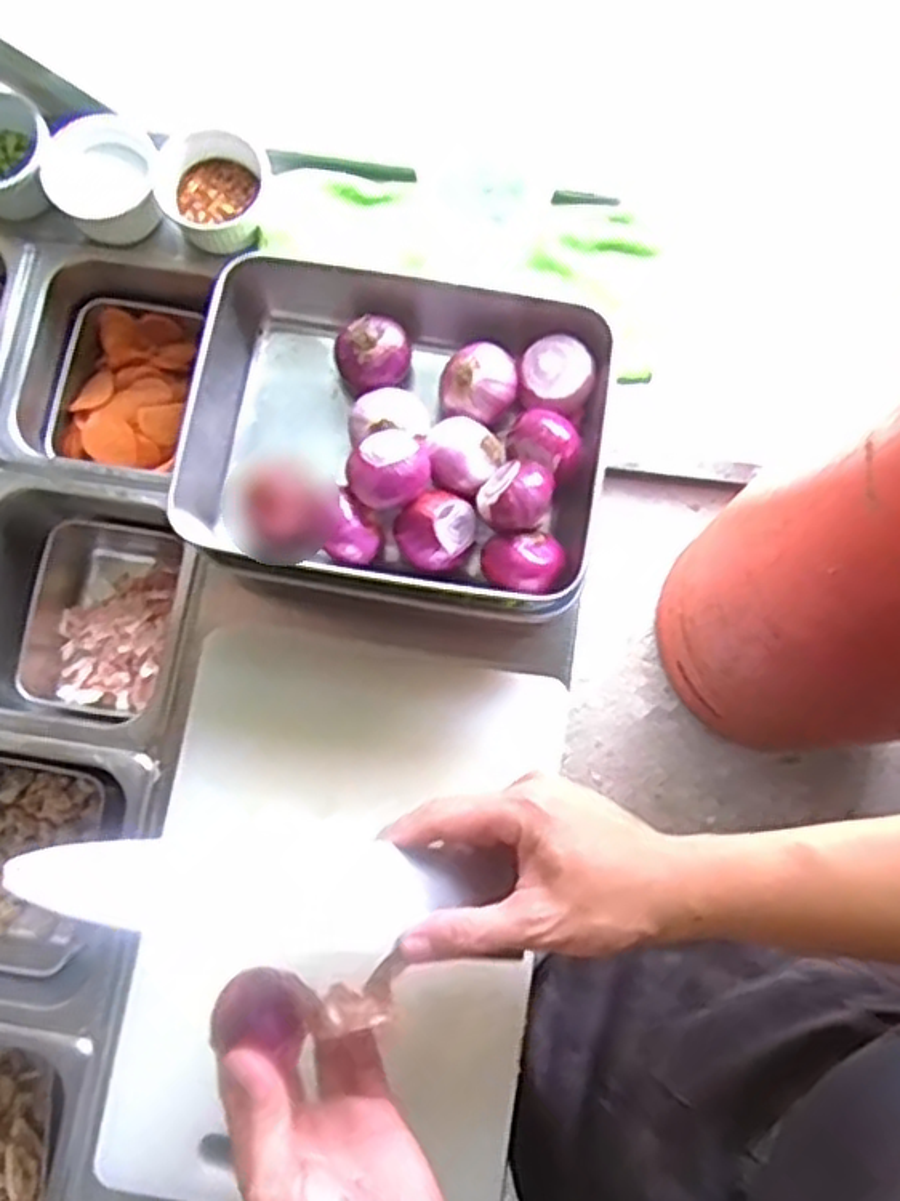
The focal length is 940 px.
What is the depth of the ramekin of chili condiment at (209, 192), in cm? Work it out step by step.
Edge pixels: (209, 128), (209, 253)
Actual size ≈ 9.1 cm
Apparent size = 253 − 128 = 125 px
Distance from the camera = focal length × actual size / apparent size = 940 × 9.1 / 125 = 68.4 cm
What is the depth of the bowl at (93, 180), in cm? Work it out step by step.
Edge pixels: (101, 113), (100, 245)
Actual size ≈ 9.4 cm
Apparent size = √((101 − 100)² + (245 − 113)²) = 132 px
Distance from the camera = focal length × actual size / apparent size = 940 × 9.4 / 132 = 66.9 cm
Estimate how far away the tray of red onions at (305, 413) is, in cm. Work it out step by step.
Edge pixels: (189, 402), (601, 475)
Actual size ≈ 27.0 cm
Apparent size = √((601 − 189)² + (475 − 402)²) = 418 px
Distance from the camera = focal length × actual size / apparent size = 940 × 27.0 / 418 = 60.7 cm
